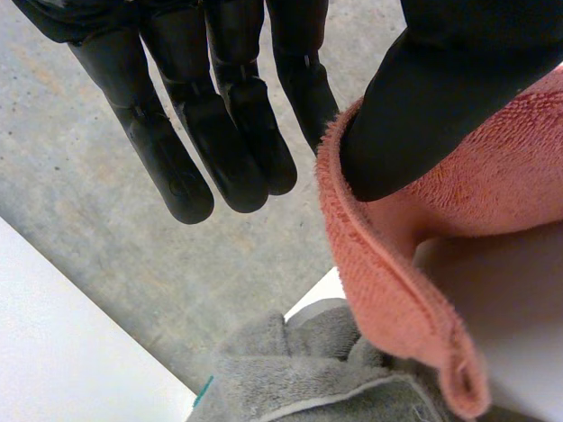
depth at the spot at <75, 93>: 601 mm.
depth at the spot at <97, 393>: 464 mm.
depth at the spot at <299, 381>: 242 mm.
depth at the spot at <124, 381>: 519 mm.
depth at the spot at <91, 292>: 623 mm.
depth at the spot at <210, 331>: 648 mm.
